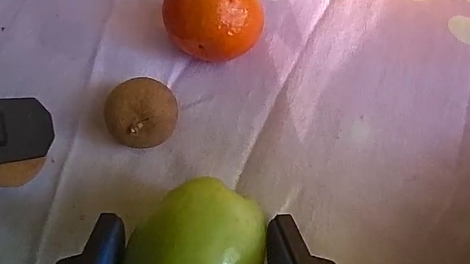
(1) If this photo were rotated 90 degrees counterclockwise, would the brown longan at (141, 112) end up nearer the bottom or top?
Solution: bottom
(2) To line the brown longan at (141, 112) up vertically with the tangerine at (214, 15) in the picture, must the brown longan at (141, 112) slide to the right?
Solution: yes
